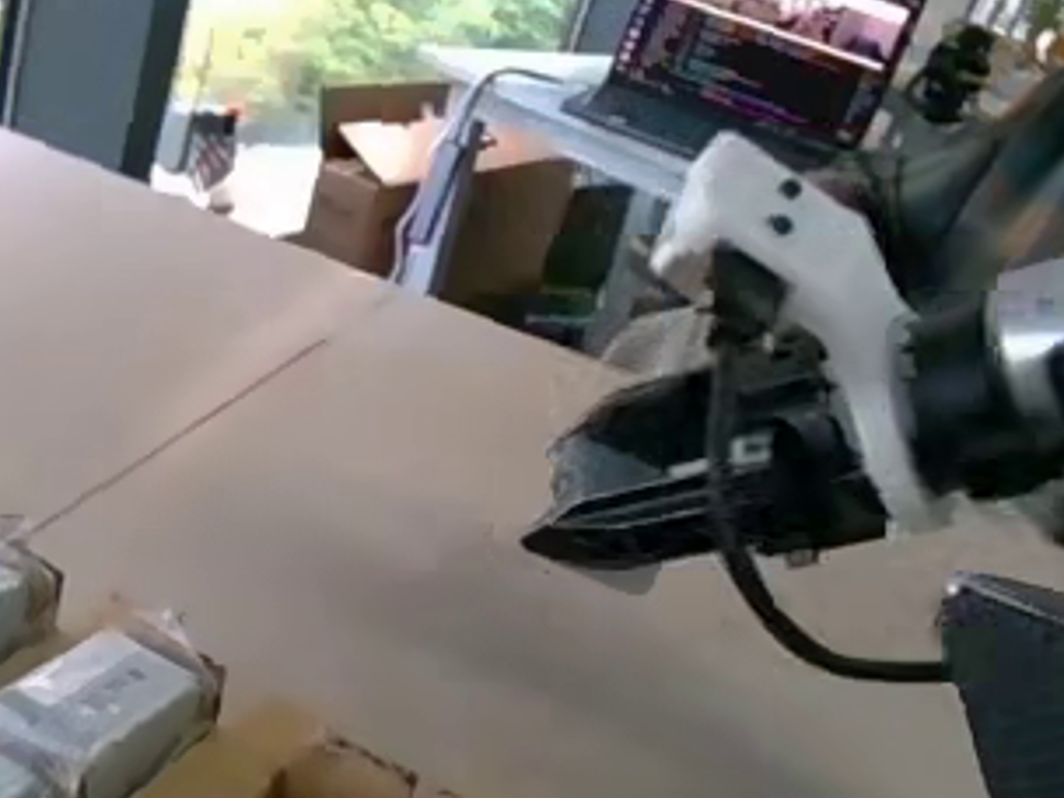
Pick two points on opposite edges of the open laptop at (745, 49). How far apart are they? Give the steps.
Actual size ≈ 26.5 cm
Opposite edges: (635, 8), (881, 100)
Apparent size = √((881 − 635)² + (100 − 8)²) = 263 px
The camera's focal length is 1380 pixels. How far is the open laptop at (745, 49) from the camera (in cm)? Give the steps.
Depth = focal length × actual size / apparent size = 1380 × 26.5 / 263 = 139.0 cm
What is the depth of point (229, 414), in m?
0.500
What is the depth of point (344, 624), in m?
0.395
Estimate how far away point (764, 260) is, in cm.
34.7
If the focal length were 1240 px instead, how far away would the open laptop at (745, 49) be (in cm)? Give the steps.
Depth = focal length × actual size / apparent size = 1240 × 26.5 / 263 = 124.9 cm
